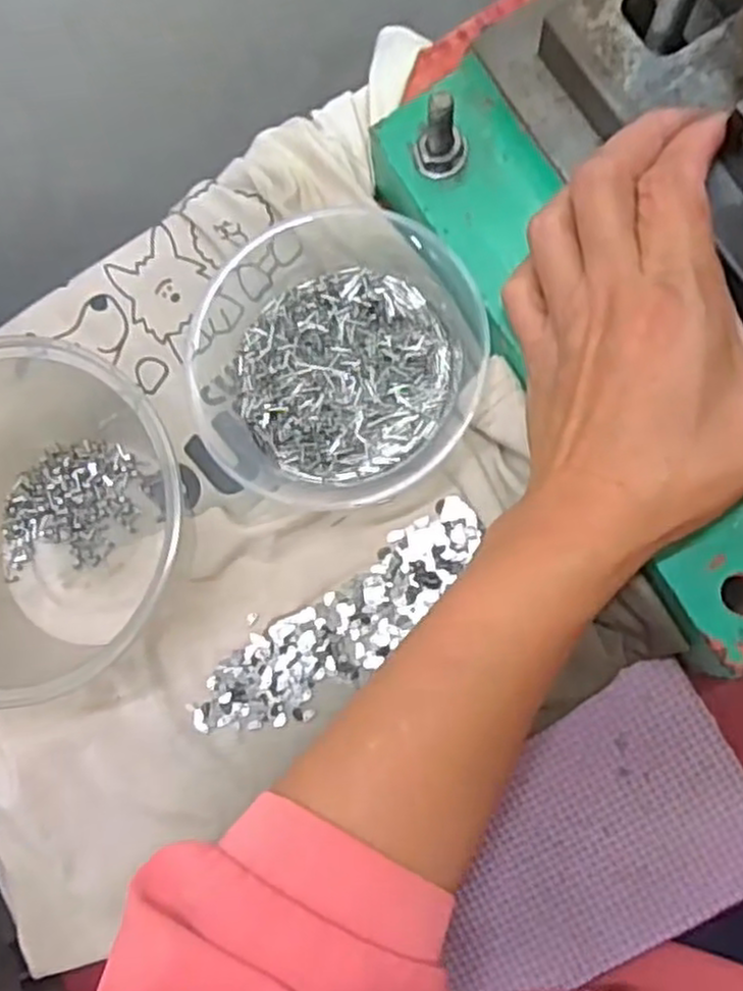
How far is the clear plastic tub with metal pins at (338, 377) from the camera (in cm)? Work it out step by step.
Endpoints: (184, 359), (489, 359)
Physical size ≈ 13.3 cm
Apparent size = 489 - 184 = 305 px
Focal length ≈ 780 px
Distance from the camera = focal length · physical size / apparent size = 780 · 13.3 / 305 = 34.0 cm
